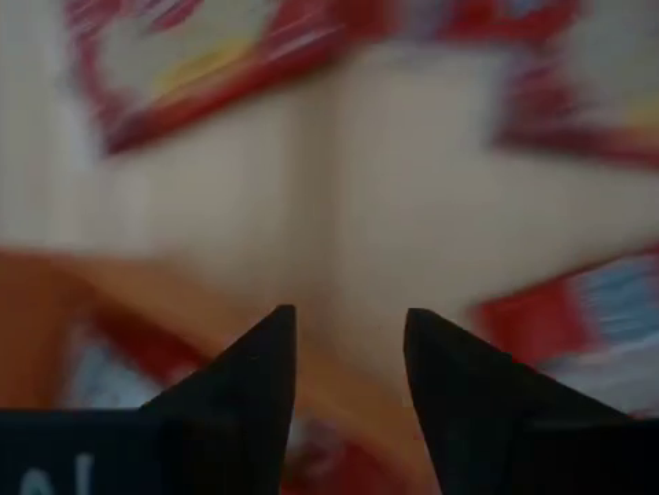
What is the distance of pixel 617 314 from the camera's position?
19.6 cm

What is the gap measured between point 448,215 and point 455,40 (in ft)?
0.269

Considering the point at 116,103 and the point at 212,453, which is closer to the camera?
the point at 212,453

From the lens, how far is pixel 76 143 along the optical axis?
0.898ft

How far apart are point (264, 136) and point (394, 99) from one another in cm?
7.2

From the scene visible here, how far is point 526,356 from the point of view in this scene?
0.679 ft

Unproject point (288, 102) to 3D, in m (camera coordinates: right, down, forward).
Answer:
(-0.022, -0.077, 0.237)

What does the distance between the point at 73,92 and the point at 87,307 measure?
0.143m

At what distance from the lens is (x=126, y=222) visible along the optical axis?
264 mm

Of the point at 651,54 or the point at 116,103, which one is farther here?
the point at 116,103

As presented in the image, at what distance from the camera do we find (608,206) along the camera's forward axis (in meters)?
0.197

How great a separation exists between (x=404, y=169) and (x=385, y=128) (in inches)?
0.91

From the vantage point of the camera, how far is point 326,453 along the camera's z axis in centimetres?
22.3

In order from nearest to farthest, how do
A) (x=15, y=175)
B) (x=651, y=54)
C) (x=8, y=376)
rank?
1. (x=651, y=54)
2. (x=8, y=376)
3. (x=15, y=175)

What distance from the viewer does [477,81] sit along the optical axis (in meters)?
0.210

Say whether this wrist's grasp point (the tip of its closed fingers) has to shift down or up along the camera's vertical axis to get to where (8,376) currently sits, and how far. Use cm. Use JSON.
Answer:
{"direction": "down", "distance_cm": 4.8}

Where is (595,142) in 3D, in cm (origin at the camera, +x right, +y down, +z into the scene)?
(11.6, -4.6, 19.7)

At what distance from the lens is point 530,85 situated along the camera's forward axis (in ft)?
0.666

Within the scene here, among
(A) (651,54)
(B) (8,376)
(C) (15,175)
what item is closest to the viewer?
(A) (651,54)

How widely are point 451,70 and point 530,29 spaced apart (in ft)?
0.122

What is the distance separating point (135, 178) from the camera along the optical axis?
262mm

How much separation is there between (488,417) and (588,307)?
16.2 centimetres

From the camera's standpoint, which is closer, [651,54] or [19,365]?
[651,54]

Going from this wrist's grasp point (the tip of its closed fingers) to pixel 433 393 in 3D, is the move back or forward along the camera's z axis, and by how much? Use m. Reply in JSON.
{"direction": "back", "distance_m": 0.023}

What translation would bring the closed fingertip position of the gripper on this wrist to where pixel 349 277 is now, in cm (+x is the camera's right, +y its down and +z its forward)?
(0.3, -0.5, 11.7)

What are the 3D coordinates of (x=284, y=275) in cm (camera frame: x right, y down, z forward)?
(-2.4, 1.5, 23.6)

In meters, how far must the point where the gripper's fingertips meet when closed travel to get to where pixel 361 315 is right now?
0.117
